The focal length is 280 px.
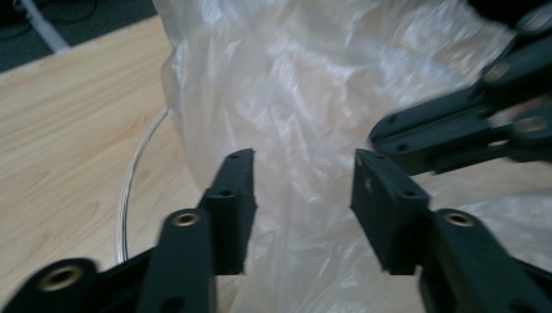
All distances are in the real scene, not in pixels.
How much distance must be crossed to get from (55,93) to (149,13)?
60.03 inches

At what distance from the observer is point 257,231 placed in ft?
0.81

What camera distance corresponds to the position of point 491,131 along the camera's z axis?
0.10 meters

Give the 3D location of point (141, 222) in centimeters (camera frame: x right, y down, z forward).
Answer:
(-11.8, 5.8, 24.8)

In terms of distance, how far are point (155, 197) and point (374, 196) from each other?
0.750ft

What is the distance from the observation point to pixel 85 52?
1.228 ft

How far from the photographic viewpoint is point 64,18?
59.39 inches

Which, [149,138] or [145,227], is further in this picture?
[149,138]

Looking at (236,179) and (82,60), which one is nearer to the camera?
(236,179)

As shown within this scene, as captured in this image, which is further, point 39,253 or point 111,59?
point 111,59

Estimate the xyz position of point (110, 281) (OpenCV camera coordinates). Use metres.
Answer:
(-0.036, 0.027, 0.061)

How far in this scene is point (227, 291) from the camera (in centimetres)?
22.2

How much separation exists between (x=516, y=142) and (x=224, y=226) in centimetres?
9.7

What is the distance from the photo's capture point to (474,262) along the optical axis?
0.177 feet

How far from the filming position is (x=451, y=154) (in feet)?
0.34

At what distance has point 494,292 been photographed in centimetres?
4.7
